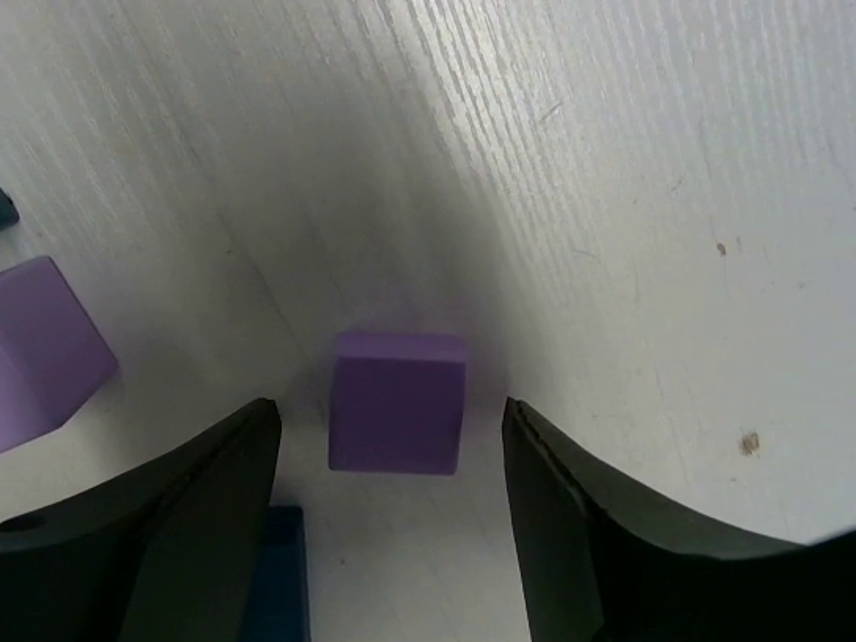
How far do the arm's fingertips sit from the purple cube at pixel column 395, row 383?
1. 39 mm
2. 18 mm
2
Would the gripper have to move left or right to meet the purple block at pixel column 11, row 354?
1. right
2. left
2
